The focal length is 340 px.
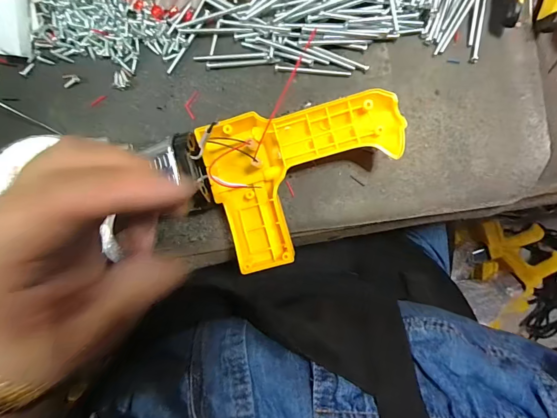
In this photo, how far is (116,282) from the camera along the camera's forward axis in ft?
0.40

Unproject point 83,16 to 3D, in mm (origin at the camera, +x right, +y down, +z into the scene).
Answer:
(-162, -159, 278)

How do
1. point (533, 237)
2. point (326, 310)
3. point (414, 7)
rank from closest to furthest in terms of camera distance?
point (326, 310) → point (414, 7) → point (533, 237)

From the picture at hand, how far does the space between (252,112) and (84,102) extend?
15.0cm

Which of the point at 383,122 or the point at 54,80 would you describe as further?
the point at 54,80

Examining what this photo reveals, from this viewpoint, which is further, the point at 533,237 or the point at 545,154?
the point at 533,237

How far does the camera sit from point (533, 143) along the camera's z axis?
277 millimetres

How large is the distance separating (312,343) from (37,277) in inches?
5.85

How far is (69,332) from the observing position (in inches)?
4.97

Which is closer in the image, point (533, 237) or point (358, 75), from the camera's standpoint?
point (358, 75)

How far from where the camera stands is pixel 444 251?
0.45 metres

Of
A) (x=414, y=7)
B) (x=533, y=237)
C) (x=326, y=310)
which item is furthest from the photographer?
(x=533, y=237)

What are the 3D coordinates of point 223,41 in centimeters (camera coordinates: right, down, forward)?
(-4.7, -14.3, 28.6)

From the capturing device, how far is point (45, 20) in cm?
28.7

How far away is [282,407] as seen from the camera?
185 mm

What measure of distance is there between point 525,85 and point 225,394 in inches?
12.86

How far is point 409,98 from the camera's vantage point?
11.07 inches

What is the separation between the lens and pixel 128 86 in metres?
0.29

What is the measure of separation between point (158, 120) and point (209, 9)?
102mm

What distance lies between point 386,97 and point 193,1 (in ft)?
0.59

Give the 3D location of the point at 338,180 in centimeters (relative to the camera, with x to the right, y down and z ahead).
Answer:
(5.1, -2.4, 28.3)

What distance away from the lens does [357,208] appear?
0.923ft

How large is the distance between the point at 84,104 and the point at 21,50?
62 millimetres
